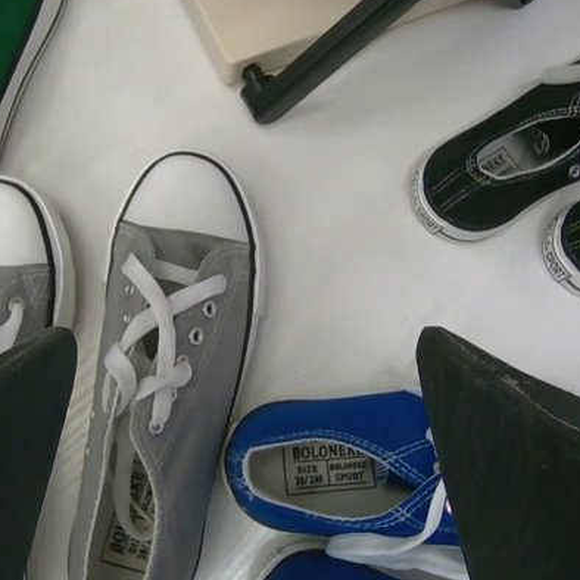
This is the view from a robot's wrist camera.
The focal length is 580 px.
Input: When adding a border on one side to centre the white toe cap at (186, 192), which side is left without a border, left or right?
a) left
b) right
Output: b
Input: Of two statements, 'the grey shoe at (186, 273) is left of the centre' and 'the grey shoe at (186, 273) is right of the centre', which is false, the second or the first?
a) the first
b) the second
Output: b
